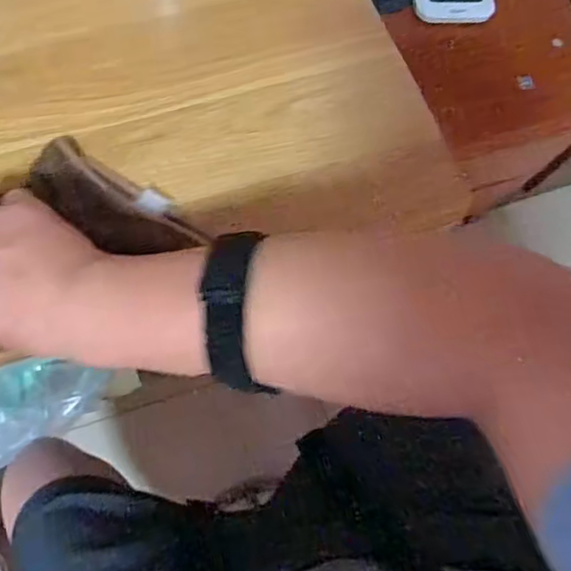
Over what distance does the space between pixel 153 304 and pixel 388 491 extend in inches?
12.61

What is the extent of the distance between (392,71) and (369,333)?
254 millimetres

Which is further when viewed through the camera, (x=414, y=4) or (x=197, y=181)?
(x=414, y=4)

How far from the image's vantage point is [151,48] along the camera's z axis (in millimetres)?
430

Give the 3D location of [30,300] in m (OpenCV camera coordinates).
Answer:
(-0.135, 0.006, 0.304)

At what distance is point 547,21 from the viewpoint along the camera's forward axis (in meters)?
0.761

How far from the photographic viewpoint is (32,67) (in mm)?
410

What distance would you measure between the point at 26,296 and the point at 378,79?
0.290 meters

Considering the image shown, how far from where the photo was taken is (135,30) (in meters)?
0.433

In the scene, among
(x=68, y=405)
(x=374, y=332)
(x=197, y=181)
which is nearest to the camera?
(x=374, y=332)

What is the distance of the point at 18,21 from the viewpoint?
42.0 cm

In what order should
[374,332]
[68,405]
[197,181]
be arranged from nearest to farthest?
1. [374,332]
2. [197,181]
3. [68,405]

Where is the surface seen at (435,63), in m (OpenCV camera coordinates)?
(0.213, -0.323, 0.826)

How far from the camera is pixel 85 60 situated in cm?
41.6

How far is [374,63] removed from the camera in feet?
1.430

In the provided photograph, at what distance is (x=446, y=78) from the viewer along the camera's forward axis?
83.4 cm

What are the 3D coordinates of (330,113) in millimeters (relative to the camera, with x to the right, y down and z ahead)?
(32, -127, 420)

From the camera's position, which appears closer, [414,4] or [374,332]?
[374,332]

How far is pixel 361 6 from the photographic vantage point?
462mm

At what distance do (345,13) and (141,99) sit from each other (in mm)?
182

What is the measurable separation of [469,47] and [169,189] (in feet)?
1.946

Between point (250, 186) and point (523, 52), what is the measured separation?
56.4 centimetres
